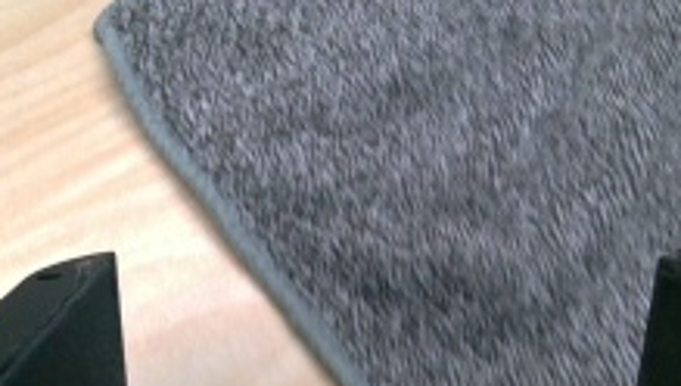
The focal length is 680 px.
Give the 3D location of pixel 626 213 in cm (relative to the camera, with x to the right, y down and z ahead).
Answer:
(7.6, 0.6, 18.2)

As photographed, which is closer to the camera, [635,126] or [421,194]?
[421,194]

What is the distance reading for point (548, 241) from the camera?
174 mm

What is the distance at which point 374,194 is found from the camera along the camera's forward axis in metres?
0.176

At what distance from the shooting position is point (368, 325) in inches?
6.04

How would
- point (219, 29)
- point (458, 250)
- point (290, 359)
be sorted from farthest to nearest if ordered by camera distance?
point (219, 29), point (458, 250), point (290, 359)

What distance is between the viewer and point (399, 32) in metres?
0.212

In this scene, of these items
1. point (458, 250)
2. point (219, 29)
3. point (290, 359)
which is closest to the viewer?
point (290, 359)

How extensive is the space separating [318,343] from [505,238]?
0.057 metres

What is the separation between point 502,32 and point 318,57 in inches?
2.38

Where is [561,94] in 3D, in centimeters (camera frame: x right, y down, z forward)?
(6.6, -2.9, 20.6)

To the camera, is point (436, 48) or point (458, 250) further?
point (436, 48)

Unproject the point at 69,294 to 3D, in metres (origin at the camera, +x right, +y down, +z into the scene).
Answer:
(-0.034, 0.013, 0.082)

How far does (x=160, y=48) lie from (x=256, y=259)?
7.0 centimetres

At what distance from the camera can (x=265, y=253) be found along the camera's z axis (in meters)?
0.161

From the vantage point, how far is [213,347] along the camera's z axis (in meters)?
0.146

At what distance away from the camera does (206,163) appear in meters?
0.173

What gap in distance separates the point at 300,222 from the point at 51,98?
0.250 ft

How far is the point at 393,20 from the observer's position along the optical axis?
0.214 meters

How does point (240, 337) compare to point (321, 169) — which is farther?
point (321, 169)

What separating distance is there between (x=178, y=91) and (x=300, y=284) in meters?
0.065

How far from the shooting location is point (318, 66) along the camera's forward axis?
199 millimetres

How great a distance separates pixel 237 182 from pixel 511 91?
0.286 feet
